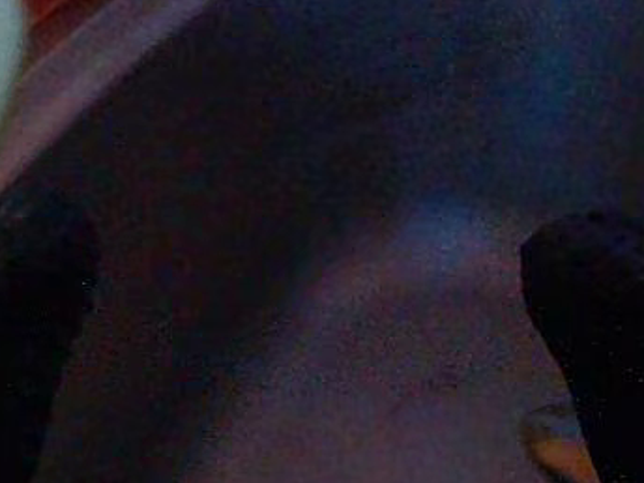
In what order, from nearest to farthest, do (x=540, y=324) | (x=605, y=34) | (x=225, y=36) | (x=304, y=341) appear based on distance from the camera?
(x=540, y=324), (x=225, y=36), (x=605, y=34), (x=304, y=341)

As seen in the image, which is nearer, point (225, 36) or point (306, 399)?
point (225, 36)

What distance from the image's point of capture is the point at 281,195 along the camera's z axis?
289 millimetres

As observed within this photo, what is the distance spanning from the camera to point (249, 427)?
30.1 cm

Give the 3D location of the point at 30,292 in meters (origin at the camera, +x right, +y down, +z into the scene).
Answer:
(-0.031, 0.005, 0.078)

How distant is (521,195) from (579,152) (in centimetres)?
3.1

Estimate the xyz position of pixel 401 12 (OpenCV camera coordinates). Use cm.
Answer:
(2.9, -8.6, 27.5)

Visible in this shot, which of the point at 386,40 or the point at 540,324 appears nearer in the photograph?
the point at 540,324

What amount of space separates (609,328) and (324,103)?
202mm

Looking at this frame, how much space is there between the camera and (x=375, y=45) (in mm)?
277

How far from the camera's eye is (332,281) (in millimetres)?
330

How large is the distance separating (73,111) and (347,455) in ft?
0.597

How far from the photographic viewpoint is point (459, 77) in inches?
11.53

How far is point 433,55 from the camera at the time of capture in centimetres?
28.6

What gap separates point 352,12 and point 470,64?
0.176ft

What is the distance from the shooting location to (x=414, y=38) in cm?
28.1

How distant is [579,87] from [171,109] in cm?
16.1

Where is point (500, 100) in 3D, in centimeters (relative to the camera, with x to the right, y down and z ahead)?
(7.1, -5.7, 29.9)

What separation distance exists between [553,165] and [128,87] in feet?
0.610

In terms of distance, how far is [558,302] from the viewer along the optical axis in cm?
9.9

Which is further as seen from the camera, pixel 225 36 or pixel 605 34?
pixel 605 34

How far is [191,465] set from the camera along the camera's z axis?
283 millimetres

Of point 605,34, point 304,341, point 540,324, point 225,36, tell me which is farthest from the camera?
point 304,341
